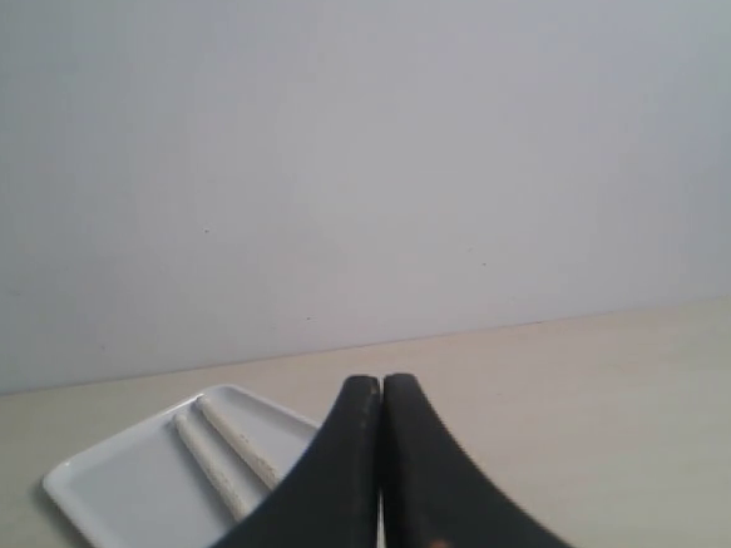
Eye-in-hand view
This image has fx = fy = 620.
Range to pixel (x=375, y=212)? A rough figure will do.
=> 65 cm
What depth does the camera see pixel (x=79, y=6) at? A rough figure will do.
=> 58 cm
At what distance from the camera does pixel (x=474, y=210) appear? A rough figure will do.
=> 65 cm
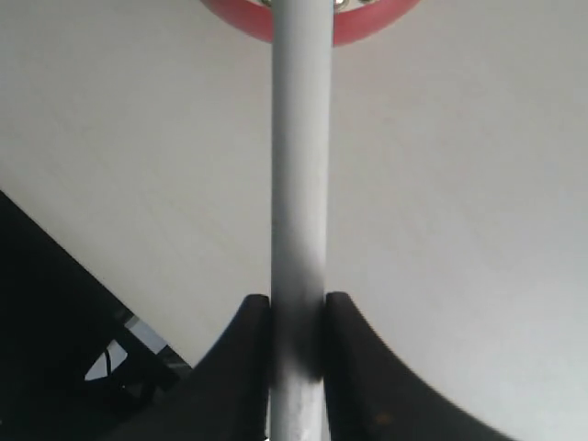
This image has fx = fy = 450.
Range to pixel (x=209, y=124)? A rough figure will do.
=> 27 cm
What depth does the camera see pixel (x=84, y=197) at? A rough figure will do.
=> 28 cm
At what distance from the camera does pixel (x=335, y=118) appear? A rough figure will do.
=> 27 cm
